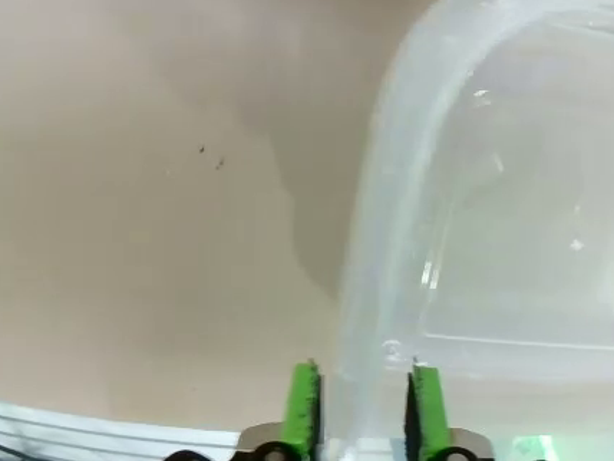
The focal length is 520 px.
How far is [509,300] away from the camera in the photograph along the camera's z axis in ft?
0.70

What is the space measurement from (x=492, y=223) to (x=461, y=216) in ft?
0.04

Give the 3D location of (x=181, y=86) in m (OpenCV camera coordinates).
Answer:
(-0.044, -0.051, 0.176)

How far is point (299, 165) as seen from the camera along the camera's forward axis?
0.19 m

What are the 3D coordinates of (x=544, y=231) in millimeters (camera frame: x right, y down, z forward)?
(97, -1, 198)

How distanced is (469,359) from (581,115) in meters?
0.12

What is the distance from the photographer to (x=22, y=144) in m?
0.18

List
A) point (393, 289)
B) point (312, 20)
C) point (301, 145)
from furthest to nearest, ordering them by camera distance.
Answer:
point (393, 289) → point (301, 145) → point (312, 20)

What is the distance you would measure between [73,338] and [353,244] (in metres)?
0.14

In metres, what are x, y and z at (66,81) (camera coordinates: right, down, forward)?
(-0.088, -0.056, 0.173)

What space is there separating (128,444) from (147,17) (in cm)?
45.7

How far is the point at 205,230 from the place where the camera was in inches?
8.05

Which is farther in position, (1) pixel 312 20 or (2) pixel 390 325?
(2) pixel 390 325

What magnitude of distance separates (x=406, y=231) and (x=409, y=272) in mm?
19

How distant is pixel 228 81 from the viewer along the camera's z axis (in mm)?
175

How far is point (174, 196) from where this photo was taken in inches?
7.74

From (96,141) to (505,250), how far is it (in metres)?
0.17

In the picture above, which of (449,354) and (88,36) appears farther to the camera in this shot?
(449,354)

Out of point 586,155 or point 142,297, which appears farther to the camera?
point 142,297

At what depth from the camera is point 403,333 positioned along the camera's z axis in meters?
0.23

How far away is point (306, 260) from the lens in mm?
211

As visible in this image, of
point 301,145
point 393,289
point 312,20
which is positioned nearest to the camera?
point 312,20

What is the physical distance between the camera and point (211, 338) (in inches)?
9.11
